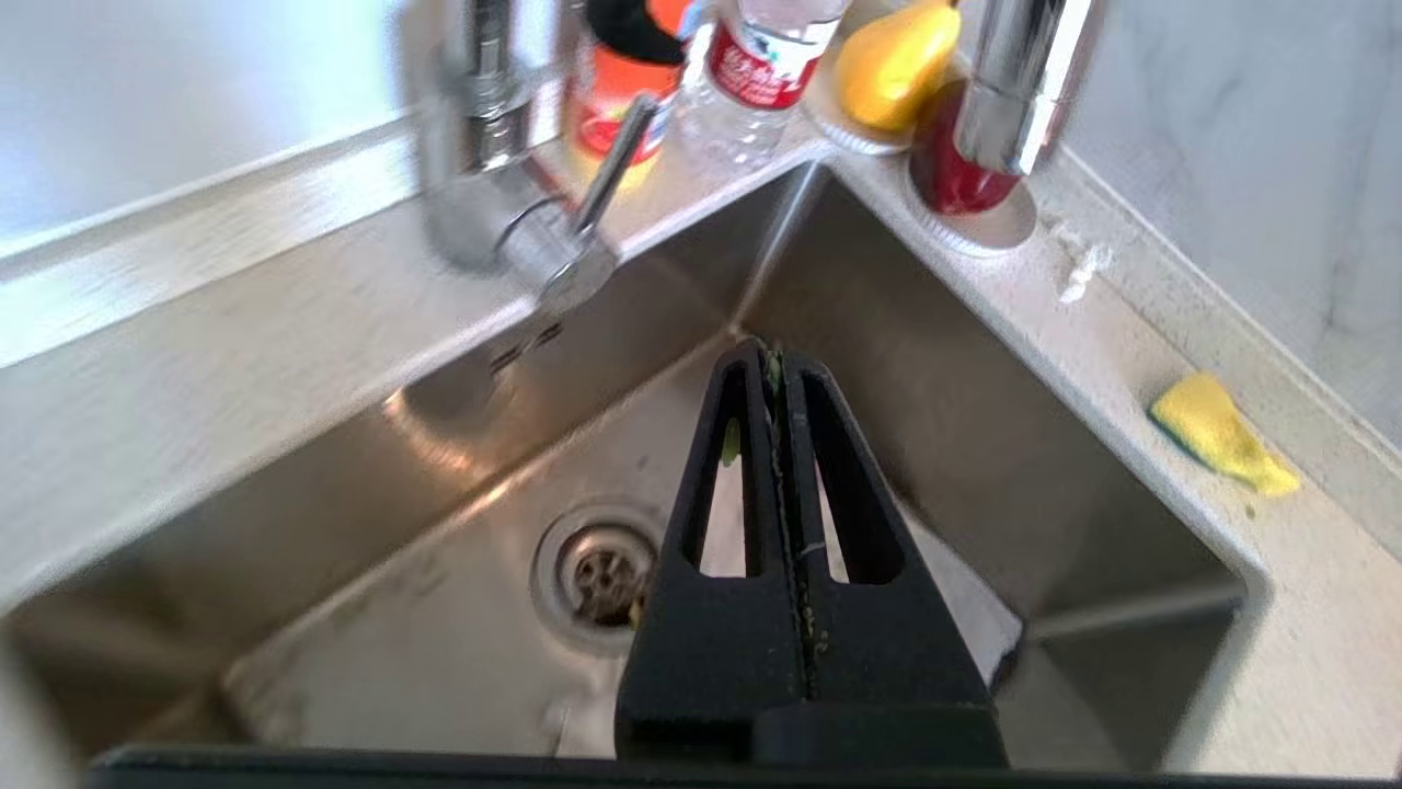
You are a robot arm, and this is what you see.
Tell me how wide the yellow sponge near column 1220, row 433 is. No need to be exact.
About 4 cm.
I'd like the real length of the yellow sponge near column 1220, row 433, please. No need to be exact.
About 9 cm.
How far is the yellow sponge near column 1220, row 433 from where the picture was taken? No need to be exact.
About 45 cm.
